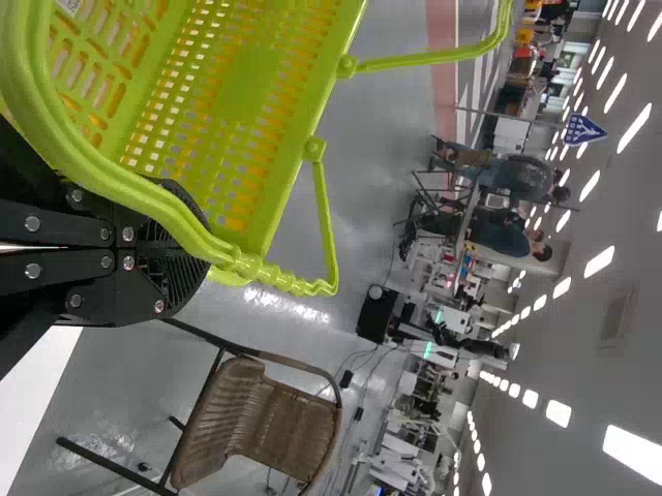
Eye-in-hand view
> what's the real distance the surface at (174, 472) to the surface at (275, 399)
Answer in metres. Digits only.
0.49
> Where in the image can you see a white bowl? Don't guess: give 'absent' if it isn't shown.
absent
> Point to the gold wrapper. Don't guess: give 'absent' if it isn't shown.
absent
